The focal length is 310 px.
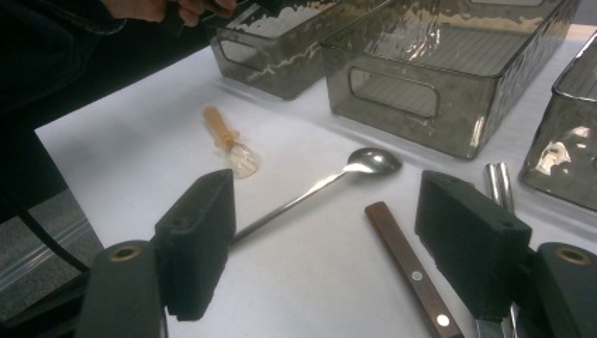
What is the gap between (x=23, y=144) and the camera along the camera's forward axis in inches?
39.74

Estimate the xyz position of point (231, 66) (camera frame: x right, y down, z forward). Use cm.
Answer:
(-9.0, -13.8, 41.2)

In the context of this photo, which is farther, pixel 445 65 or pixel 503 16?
pixel 503 16

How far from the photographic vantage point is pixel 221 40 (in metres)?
0.39

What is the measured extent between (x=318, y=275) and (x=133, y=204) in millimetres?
190

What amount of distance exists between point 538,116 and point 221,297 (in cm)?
30.5

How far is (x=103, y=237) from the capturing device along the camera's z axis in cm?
26.0

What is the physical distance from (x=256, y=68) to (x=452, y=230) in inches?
13.01

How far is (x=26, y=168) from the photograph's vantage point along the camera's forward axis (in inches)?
42.11

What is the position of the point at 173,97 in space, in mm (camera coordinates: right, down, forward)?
(-173, -99, 425)

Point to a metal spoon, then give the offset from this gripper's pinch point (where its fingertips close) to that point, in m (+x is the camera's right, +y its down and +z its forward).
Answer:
(366, 164), offset (0.048, -0.011, 0.142)

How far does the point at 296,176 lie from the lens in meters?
0.27

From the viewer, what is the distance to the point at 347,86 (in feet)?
0.95

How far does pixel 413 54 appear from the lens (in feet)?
1.28

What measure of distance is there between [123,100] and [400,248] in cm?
43.7

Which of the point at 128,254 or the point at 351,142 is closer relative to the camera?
the point at 128,254

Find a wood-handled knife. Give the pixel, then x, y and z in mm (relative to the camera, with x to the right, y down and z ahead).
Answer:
[409, 265], at (67, 59, 186)

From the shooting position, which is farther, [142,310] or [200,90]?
[200,90]

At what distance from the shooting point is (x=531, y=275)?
0.06m
